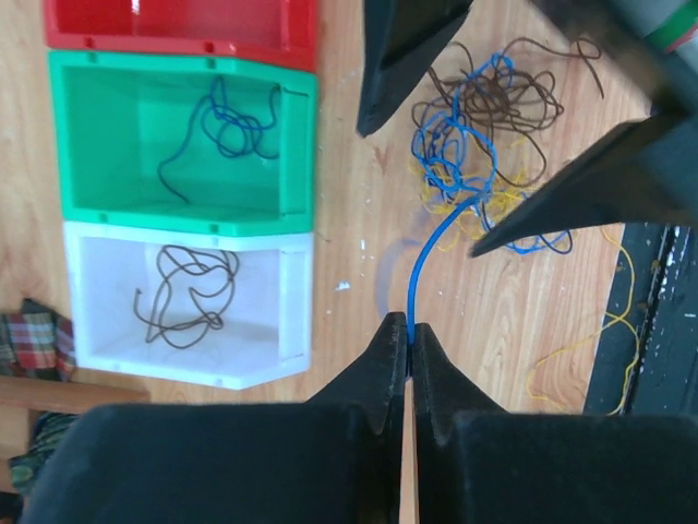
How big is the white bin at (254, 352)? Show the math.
Physical span ≈ 18.6 cm
Edge pixels: (72, 301), (311, 313)
Span in the image = √((311 - 72)² + (313 - 301)²) = 239 px
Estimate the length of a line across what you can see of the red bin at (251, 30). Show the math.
Physical span ≈ 18.5 cm
Edge pixels: (47, 36), (316, 36)
Span in the image = 316 - 47 = 269 px
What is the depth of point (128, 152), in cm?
40.0
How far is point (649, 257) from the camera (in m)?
0.386
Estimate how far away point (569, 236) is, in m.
0.385
